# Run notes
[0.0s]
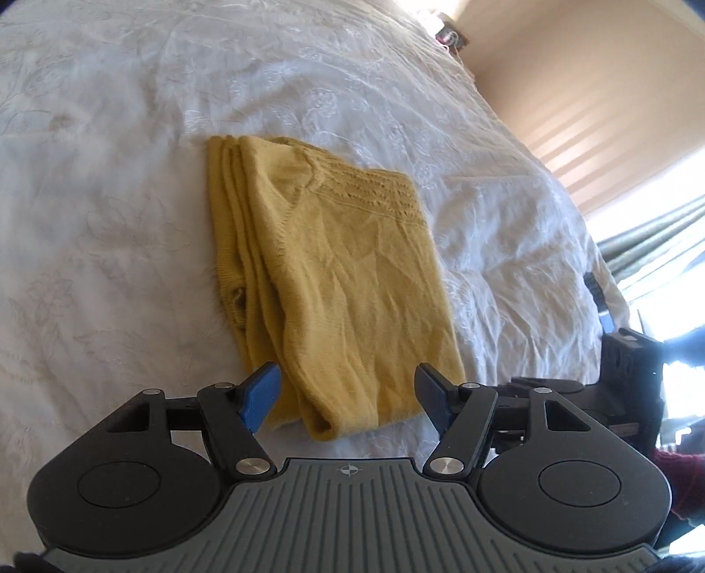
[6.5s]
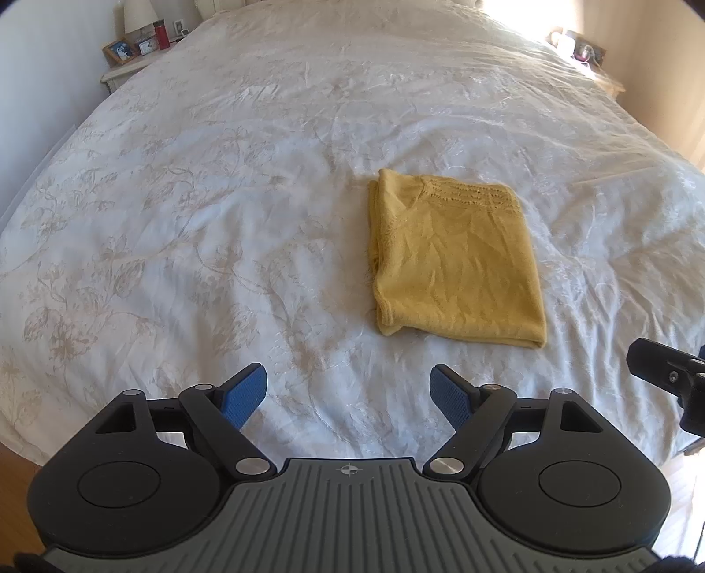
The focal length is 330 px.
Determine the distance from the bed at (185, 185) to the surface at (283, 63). 56 cm
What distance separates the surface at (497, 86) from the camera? 69 cm
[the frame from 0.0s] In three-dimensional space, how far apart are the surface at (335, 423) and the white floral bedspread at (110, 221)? 19 cm
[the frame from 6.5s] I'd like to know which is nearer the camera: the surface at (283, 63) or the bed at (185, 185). the bed at (185, 185)
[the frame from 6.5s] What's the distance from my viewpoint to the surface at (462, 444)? 7 cm
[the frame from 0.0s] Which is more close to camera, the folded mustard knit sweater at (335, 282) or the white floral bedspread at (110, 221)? the white floral bedspread
